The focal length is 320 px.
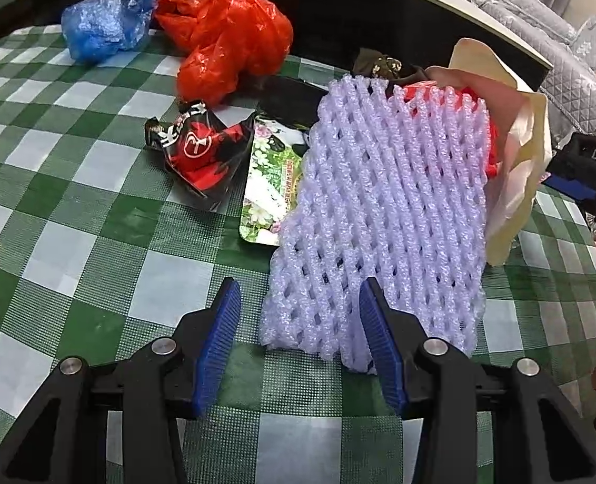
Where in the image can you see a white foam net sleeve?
(380, 203)

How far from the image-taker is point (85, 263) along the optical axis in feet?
0.398

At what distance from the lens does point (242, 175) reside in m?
0.168

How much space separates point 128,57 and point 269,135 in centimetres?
17.2

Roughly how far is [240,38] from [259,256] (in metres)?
0.134

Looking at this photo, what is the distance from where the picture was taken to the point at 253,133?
158mm

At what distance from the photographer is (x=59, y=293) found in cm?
11.1

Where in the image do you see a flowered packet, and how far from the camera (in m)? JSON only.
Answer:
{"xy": [269, 181], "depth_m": 0.146}

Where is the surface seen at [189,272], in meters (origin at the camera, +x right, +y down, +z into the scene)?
(-0.046, 0.014, 0.134)

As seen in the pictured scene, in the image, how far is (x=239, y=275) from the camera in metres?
0.139

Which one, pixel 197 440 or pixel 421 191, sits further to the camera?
pixel 421 191

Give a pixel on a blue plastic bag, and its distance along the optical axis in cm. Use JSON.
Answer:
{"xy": [107, 23], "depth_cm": 18.1}

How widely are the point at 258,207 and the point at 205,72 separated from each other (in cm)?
10.0

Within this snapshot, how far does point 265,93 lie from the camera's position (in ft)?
0.619

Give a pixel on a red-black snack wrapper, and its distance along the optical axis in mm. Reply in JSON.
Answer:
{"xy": [207, 150], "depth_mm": 148}

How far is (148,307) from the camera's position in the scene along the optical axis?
0.121 meters

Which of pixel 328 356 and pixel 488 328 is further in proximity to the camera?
pixel 488 328

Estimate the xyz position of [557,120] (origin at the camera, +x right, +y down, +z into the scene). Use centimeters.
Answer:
(77.4, -33.3, 67.9)

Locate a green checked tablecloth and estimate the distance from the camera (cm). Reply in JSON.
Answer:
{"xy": [37, 240], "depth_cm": 11.8}

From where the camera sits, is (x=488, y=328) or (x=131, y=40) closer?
(x=488, y=328)

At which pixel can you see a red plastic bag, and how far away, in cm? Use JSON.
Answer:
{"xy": [227, 39], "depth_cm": 16.8}

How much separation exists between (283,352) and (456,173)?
111 mm

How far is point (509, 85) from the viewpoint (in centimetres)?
13.6
